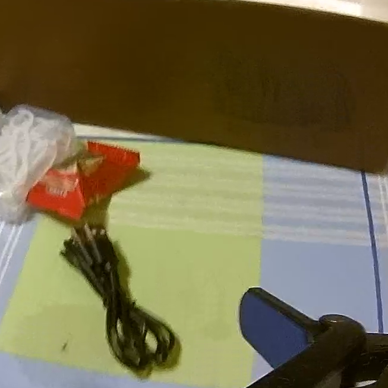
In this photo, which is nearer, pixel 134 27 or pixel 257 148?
pixel 134 27

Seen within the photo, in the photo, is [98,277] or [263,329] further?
[98,277]

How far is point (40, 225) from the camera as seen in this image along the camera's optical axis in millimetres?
285

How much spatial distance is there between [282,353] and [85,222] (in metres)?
0.204

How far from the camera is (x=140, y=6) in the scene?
0.241m

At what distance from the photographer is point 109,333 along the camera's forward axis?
234 mm

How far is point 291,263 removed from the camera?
0.267m

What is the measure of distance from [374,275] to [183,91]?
0.171m

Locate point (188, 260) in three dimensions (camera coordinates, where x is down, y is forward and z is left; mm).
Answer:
(40, 269, 3)

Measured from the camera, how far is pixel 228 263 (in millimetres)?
268

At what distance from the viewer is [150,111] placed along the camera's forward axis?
314 millimetres

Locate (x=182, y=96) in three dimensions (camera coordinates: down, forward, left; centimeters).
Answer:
(-6.5, 29.4, 0.7)

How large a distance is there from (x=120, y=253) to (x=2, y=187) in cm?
9.2

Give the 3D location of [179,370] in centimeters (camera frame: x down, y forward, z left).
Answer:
(9.4, 22.6, 0.5)

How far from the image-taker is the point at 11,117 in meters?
0.316

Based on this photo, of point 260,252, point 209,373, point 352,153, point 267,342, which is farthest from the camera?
point 352,153

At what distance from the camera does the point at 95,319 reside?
24.4cm

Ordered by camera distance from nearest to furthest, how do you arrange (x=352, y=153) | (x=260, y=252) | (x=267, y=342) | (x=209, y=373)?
1. (x=267, y=342)
2. (x=209, y=373)
3. (x=260, y=252)
4. (x=352, y=153)

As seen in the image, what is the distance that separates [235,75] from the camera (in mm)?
269

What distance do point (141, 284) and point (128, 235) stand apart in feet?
0.121

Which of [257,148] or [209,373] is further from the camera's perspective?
[257,148]

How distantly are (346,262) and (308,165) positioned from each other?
8.1cm

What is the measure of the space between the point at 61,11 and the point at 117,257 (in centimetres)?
15.8
